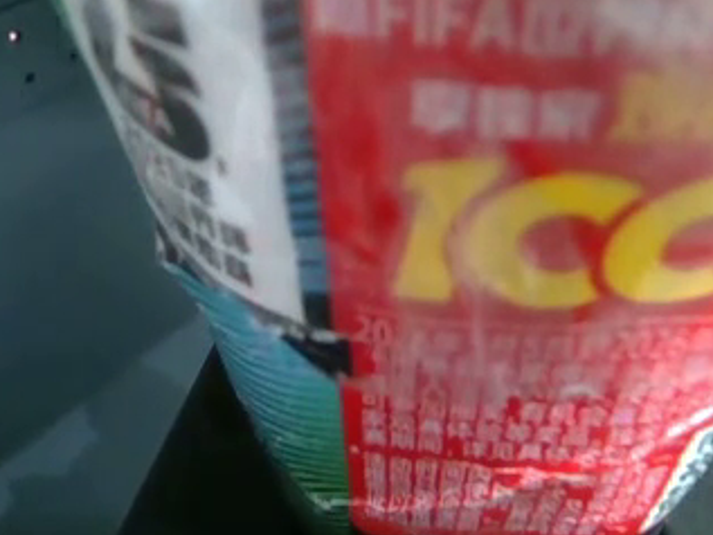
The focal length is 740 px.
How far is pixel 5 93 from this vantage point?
1.148ft

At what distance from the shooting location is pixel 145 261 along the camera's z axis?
1.067 feet

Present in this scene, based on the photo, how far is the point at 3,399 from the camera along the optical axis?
0.918 ft

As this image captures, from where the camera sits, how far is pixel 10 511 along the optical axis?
257mm

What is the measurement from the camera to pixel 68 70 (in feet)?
1.22

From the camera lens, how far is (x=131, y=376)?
0.29m

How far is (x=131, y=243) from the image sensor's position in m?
0.33

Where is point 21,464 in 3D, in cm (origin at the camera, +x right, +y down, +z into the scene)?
(-11.9, 7.0, 26.7)

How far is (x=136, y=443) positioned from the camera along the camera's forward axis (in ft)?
0.91

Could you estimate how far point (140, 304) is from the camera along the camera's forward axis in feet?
1.03

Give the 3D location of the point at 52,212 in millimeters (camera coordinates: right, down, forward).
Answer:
(-136, -25, 333)
